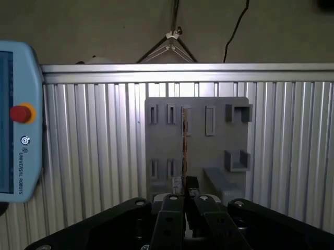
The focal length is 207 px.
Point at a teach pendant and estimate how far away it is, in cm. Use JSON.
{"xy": [16, 120], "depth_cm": 34.7}
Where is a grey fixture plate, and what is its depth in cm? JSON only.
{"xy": [200, 151], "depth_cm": 41.7}
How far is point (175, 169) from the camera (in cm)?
40.6
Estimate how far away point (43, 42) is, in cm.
112.8
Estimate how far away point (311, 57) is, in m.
1.191
